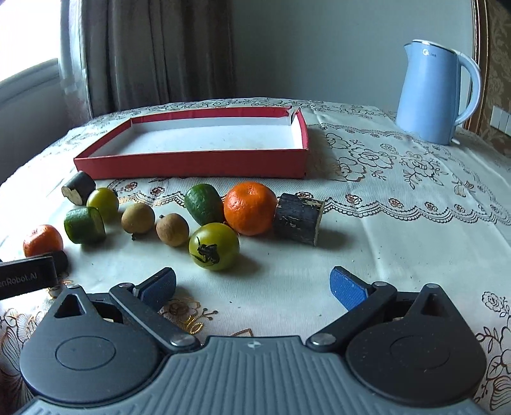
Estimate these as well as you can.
Input: How wide should I open the fingers to get around the green fruit at (213, 247) (cm)?
Output: 3.3 centimetres
Input: Please identify which of the green fruit at (213, 247) and the green tomato at (103, 199) is nearest the camera.
Output: The green fruit
Input: I want to know how far the kettle is from the camera. [cm]
Output: 37.3 centimetres
